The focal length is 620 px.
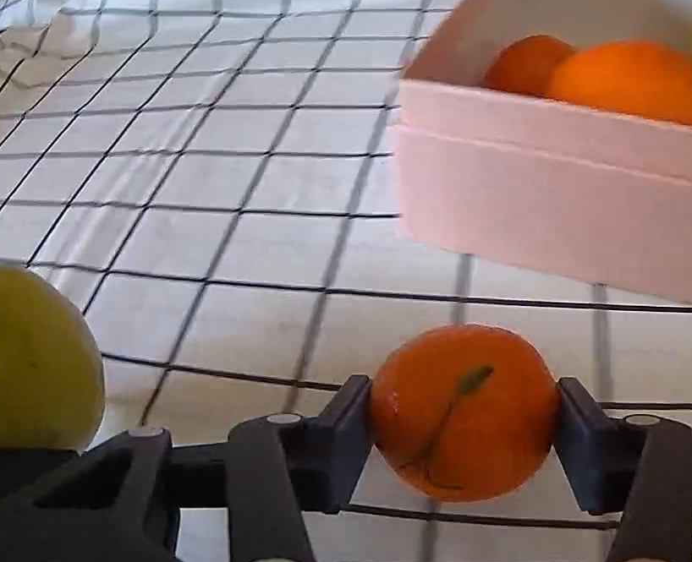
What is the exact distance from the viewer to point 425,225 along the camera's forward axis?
22.3 centimetres

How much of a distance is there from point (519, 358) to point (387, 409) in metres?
0.027

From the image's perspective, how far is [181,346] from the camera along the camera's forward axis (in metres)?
0.215

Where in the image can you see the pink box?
(674, 214)

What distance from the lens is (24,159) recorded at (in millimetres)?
321

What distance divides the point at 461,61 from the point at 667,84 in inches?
3.13

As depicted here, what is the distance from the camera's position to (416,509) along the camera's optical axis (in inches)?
6.43

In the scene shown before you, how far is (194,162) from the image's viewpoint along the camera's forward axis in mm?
290

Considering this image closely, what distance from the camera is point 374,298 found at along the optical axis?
217mm

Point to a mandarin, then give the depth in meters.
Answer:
[463, 412], 0.111 meters

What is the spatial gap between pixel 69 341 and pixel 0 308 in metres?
0.018

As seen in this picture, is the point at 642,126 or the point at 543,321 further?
the point at 543,321

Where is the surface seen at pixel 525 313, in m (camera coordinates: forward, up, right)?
(0.203, -0.011, 0.059)

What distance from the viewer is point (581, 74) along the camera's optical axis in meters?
0.189

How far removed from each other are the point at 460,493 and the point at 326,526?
6.2cm

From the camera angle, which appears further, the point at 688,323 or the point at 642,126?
the point at 688,323

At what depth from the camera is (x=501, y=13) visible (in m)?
0.255

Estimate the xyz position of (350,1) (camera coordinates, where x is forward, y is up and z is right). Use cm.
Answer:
(38.9, 18.4, -0.2)

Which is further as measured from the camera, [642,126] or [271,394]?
[271,394]
